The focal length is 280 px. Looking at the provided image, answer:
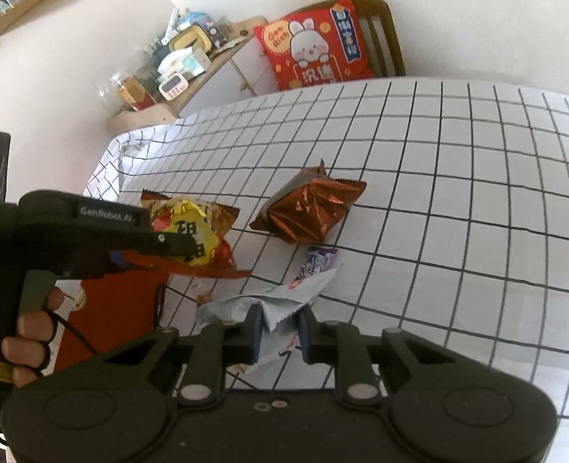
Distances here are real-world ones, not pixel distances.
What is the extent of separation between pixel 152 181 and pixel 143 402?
1.799 feet

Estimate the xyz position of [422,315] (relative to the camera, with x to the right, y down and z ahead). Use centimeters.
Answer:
(10.3, 6.2, 18.6)

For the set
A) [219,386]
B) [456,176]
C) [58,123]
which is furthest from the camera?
[58,123]

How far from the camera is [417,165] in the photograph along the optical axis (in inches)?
10.22

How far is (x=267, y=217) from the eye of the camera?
0.250 m

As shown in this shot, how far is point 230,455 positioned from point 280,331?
9.0cm

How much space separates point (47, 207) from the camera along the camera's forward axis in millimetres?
113

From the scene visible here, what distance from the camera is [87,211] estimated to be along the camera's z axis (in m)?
0.132

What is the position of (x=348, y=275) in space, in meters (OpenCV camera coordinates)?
(0.054, 0.037, 0.233)

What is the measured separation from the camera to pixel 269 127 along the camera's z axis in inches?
16.48

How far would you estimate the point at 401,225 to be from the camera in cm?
23.5

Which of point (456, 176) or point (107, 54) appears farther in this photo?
point (107, 54)

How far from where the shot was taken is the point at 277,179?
0.342 m

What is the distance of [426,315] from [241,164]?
314 mm

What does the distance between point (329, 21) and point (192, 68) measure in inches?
17.83

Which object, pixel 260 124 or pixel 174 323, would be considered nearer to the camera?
pixel 174 323

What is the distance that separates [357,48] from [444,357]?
96.6cm

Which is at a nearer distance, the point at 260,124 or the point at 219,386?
the point at 219,386

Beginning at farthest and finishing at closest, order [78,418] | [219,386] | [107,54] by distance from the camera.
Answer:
[107,54]
[219,386]
[78,418]

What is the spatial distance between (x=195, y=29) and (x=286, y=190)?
0.948 m

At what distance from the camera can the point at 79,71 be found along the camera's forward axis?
0.643 meters

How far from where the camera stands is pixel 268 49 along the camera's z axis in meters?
0.844

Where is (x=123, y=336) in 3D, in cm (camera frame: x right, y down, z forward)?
(-18.2, 11.6, 26.6)
